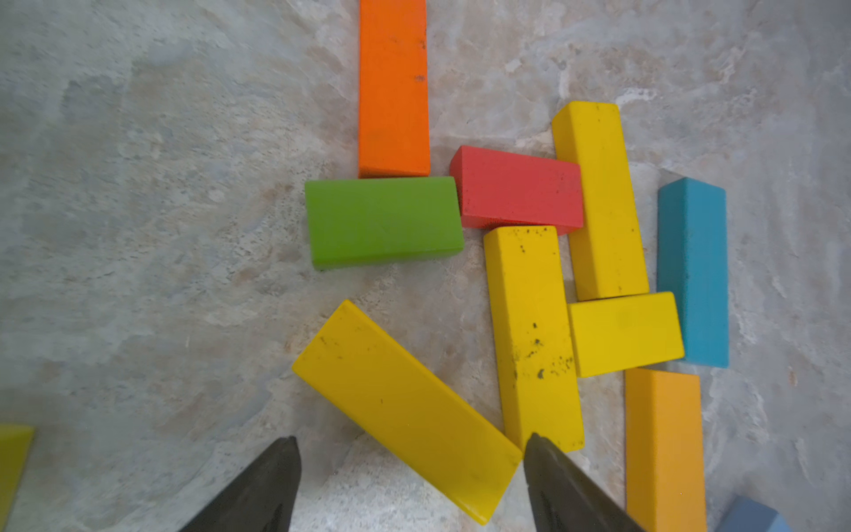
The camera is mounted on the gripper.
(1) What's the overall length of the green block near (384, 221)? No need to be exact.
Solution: About 2 inches.
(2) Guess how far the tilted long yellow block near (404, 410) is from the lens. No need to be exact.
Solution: About 4 inches.
